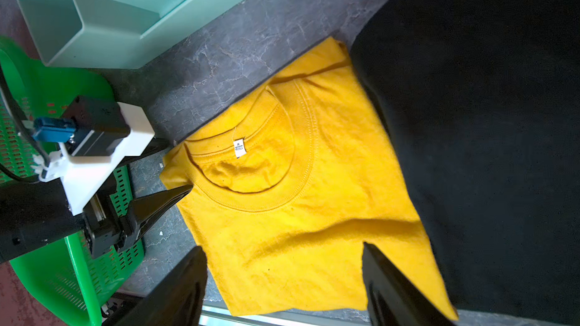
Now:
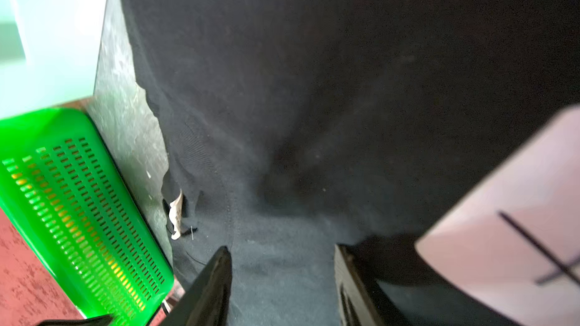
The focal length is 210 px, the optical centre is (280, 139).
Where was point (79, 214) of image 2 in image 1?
hidden
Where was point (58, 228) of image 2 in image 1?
hidden
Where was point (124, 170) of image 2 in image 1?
hidden
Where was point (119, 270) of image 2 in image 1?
hidden
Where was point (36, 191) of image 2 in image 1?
hidden
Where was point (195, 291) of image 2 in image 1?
on the gripper
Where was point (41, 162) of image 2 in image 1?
hidden
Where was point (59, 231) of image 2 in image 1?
hidden
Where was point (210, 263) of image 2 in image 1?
on the gripper
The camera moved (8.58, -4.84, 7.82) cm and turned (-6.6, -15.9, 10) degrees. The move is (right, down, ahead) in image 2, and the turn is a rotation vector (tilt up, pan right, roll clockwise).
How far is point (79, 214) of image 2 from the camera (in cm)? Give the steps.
Same point in image 1: hidden, so can't triangulate
Depth by eye ≈ 25.2 cm
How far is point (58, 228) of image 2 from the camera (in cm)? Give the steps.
Same point in image 1: hidden, so can't triangulate
Depth by eye ≈ 23.4 cm
